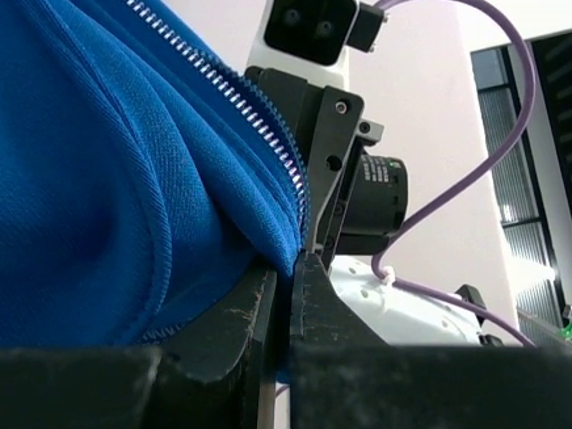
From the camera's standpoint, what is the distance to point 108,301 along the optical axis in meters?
0.121

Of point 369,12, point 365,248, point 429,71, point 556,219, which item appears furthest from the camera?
point 556,219

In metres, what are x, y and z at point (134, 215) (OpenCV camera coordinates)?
(-0.034, 0.000, 0.118)

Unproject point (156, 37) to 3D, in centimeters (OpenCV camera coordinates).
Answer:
(-3.2, -4.5, 13.0)

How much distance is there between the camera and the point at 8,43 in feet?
0.387

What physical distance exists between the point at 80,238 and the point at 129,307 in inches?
0.79

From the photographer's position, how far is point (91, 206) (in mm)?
121

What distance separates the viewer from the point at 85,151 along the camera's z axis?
0.118 m

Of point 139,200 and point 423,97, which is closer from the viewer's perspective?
point 139,200

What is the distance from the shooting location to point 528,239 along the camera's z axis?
3.668 meters

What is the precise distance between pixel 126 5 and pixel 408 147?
2.589 feet

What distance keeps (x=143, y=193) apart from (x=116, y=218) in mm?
11

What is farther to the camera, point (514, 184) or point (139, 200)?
point (514, 184)

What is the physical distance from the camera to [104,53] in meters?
0.119

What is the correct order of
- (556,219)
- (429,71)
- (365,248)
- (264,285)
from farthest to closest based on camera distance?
(556,219), (429,71), (365,248), (264,285)

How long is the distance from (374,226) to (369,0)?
2.159ft

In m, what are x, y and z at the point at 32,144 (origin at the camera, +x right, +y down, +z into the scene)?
(-0.057, -0.016, 0.117)

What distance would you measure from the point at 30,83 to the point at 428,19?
0.864m

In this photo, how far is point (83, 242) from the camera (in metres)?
0.123

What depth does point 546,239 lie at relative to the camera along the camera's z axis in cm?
365.1

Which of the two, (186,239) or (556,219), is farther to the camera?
(556,219)

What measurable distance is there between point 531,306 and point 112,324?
4.046 m

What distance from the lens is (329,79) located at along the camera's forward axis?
0.275m
